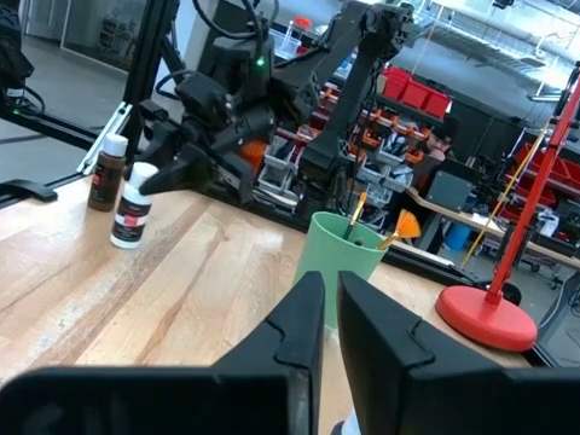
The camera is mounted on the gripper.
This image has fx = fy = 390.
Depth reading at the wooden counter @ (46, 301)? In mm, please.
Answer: 330 mm
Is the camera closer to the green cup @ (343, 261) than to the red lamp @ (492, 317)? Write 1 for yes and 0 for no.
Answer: 1
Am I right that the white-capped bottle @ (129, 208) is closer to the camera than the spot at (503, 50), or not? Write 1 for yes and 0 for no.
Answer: 1
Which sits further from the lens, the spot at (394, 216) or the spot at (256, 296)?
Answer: the spot at (394, 216)
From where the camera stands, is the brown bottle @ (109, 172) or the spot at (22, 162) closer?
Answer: the brown bottle @ (109, 172)
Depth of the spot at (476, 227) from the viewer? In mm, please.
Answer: 2182 mm
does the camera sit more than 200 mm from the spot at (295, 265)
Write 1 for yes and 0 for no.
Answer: 1
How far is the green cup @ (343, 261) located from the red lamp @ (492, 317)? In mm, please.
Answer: 334 mm
